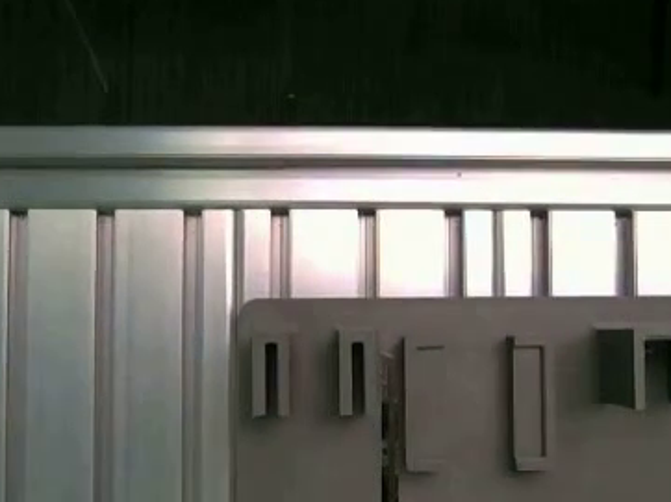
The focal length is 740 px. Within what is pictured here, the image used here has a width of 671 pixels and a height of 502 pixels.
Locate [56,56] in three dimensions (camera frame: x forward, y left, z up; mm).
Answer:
(1110, 412, 286)

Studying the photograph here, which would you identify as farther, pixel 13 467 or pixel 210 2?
pixel 210 2

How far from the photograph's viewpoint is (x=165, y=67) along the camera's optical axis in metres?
1.112

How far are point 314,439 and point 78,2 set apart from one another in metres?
0.991

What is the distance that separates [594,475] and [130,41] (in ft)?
3.242

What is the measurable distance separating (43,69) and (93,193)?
0.873 metres

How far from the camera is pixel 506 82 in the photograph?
1.123 metres

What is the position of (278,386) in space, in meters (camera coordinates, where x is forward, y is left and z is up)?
(0.299, 0.023, -0.056)

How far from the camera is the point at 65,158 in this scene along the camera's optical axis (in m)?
0.334

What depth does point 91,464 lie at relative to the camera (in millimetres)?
319

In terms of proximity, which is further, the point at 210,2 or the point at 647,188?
the point at 210,2

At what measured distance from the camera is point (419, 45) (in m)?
1.126

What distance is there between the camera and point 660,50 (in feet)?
3.740

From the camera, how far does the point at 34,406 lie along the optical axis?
321 millimetres

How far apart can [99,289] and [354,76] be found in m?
0.845

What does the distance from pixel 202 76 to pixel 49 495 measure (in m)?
0.877

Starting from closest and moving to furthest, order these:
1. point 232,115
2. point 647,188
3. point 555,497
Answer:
point 555,497 → point 647,188 → point 232,115

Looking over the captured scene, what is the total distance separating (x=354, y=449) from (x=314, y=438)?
0.061 ft

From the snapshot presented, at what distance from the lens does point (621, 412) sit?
1.053 feet

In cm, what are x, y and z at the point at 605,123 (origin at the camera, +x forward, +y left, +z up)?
(112.1, -40.7, 19.2)

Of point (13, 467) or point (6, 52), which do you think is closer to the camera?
point (13, 467)

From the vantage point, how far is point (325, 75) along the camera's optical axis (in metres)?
1.116

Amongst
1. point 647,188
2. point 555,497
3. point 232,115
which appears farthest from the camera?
point 232,115
